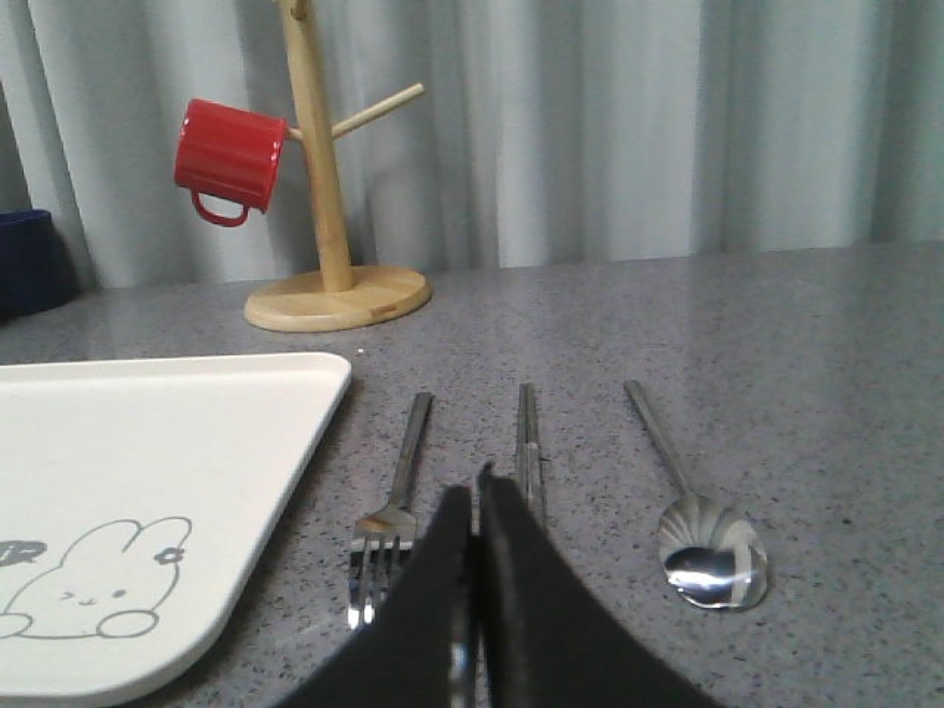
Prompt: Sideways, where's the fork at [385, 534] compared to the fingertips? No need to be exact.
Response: The sideways correction needed to align the end effector with the fork at [385, 534] is 3 cm left.

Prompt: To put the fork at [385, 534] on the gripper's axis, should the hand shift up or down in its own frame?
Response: For pointing at the fork at [385, 534], the required vertical shift in the tool frame is down.

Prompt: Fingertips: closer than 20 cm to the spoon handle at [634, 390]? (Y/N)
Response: N

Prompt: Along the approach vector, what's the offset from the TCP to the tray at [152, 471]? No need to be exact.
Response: The approach-axis offset between the TCP and the tray at [152, 471] is 21 cm.

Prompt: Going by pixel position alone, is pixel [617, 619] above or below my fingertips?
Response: In the image, pixel [617, 619] is below the fingertips.

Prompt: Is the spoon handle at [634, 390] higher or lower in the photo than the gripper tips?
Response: In the photo, the spoon handle at [634, 390] appears higher than the gripper tips.

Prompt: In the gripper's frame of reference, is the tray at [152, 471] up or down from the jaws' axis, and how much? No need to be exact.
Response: The TCP, moving up or down in the gripper frame to center on the tray at [152, 471], needs to go 11 cm down.

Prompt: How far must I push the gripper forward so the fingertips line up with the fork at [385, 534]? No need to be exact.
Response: The approach-axis offset between the TCP and the fork at [385, 534] is 13 cm.

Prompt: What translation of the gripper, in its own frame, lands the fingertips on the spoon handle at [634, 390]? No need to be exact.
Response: In the end effector's own frame, reaching the spoon handle at [634, 390] takes a move of 9 cm right, 10 cm down and 27 cm forward.

